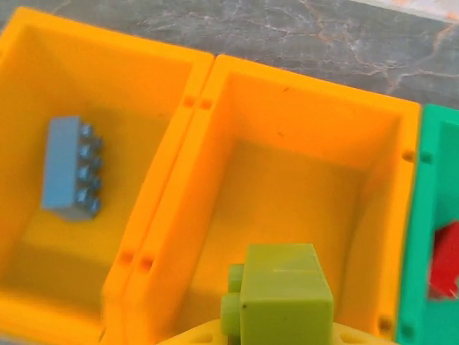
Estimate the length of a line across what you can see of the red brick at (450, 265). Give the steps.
Real span ≈ 4.8 cm
Endpoints: (447, 297), (455, 220)
Span in pixels = √((455 - 447)² + (297 - 220)²) = 77 px
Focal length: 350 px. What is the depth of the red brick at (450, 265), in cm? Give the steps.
Distance from the camera = focal length · real span / span in pixels = 350 · 4.8 / 77 = 21.8 cm
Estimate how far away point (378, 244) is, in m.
0.175
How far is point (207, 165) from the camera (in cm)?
20.0
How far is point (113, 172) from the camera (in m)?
0.251
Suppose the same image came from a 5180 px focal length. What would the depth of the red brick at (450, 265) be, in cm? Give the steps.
Distance from the camera = focal length · real span / span in pixels = 5180 · 4.8 / 77 = 322.9 cm
